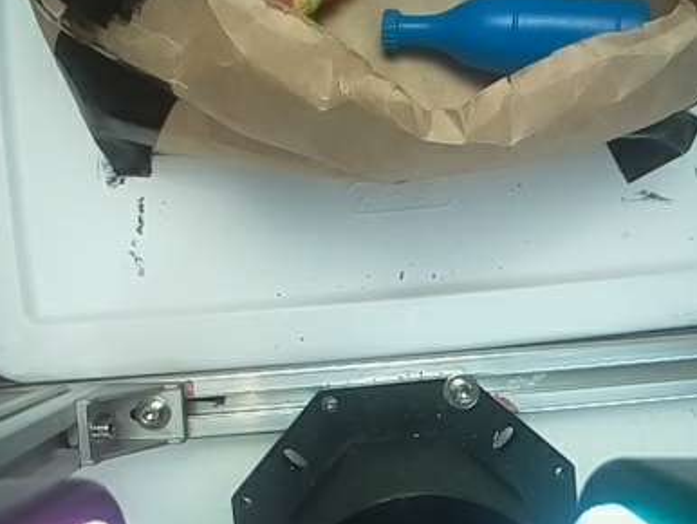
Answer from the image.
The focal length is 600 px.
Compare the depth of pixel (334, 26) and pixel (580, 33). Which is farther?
pixel (334, 26)

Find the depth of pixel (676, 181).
277 millimeters

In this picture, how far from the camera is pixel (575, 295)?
273 millimeters

